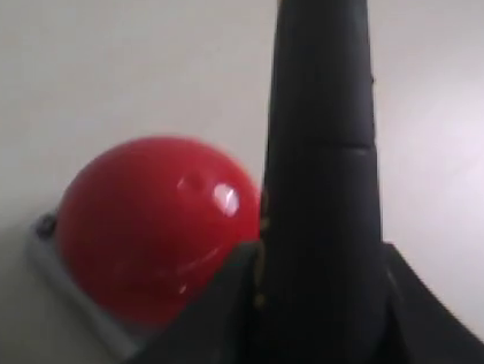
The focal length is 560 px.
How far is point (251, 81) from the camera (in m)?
0.37
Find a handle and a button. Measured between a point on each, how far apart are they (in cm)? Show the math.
Handle: at (321, 134), depth ≈ 8.8 cm
Button: at (155, 226), depth ≈ 21.5 cm
Gap in the image plane ≈ 7.1 cm
Depth gap = 21.5 - 8.8 = 12.7 cm
Distance = sqrt(gap in the image plane^2 + depth gap^2) = sqrt(7.1^2 + 12.7^2) = 14.5 cm
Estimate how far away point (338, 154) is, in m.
0.09
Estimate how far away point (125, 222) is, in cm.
21.1
